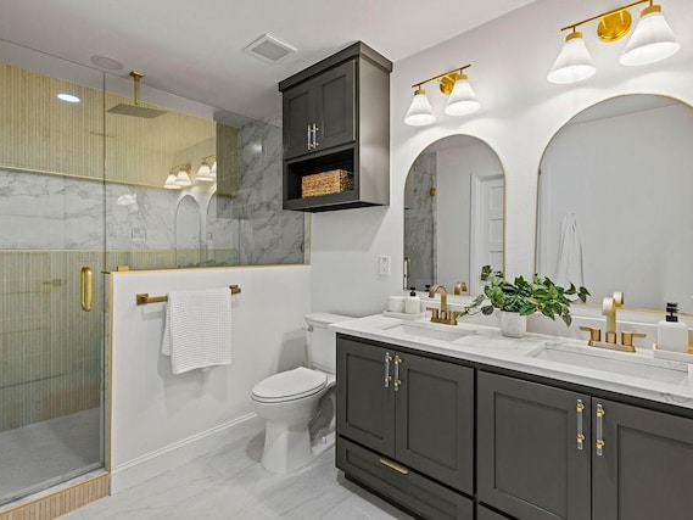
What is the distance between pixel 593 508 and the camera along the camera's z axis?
1238 mm

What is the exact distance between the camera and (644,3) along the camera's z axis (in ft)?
5.05

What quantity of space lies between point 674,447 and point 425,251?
140 centimetres

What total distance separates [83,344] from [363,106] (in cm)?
214

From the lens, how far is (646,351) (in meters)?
1.52

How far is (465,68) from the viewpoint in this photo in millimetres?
2086

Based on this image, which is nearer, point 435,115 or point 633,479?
point 633,479

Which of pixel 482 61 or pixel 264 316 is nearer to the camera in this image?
pixel 482 61

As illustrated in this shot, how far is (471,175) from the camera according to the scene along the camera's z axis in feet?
6.94

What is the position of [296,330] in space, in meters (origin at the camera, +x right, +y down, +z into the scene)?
(-0.38, 0.54, 2.95)

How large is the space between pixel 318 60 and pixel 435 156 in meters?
0.94

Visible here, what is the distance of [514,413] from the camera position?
141cm

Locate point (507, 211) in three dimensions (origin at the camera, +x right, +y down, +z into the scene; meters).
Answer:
(0.82, -0.25, 1.97)

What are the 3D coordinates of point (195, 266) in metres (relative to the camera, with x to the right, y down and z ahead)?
(-0.96, 0.04, 2.43)

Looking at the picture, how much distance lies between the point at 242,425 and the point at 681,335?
2394mm

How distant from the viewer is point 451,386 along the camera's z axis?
1583 millimetres

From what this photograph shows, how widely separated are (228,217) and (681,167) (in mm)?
2409

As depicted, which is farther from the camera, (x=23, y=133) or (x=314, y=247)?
(x=314, y=247)

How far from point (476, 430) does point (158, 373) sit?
1720 mm

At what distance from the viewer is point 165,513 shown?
182 cm

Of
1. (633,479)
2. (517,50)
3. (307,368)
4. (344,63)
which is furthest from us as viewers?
(307,368)

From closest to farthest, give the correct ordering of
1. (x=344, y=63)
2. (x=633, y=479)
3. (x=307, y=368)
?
(x=633, y=479) → (x=344, y=63) → (x=307, y=368)

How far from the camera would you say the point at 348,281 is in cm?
271
